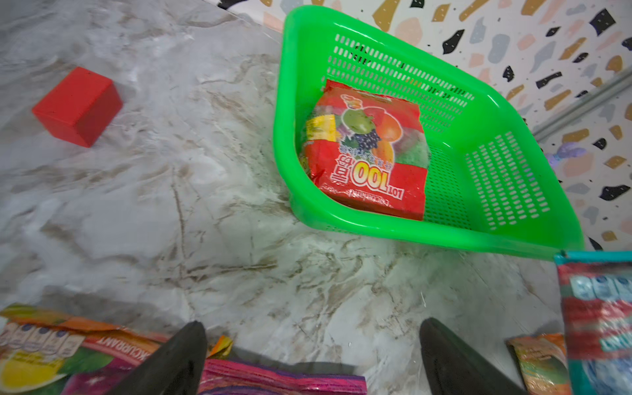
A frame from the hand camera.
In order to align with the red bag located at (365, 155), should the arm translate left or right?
Right

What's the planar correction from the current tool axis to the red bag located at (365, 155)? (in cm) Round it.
5 cm right, 3 cm up

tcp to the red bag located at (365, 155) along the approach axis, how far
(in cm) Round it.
16 cm

